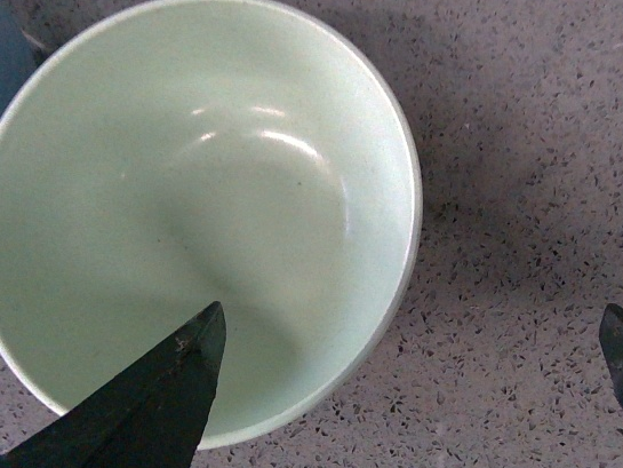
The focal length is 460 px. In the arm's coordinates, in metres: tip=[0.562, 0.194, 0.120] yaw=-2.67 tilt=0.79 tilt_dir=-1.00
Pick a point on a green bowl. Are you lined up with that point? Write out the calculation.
Green bowl: at (209, 149)
Going straight down, the gripper lands at: (403, 317)
Error right in the picture: about -0.079 m
Error up in the picture: about 0.067 m
Picture right, in the arm's axes = (cos(yaw), sin(yaw)) = (cos(-2.67), sin(-2.67)) = (-0.891, -0.454)
Picture up, in the arm's axes = (-sin(yaw), cos(yaw)) = (0.454, -0.891)
Move = error right * picture right + error up * picture up = -0.079 * (-0.891, -0.454) + 0.067 * (0.454, -0.891) = (0.101, -0.024) m
New position = tip + move = (0.562, 0.194) + (0.101, -0.024) = (0.663, 0.170) m
Length of the move = sqrt(0.101^2 + (-0.024)^2) = 0.104 m
Lined up (within 0.02 m)? 0.104 >= 0.02, so no
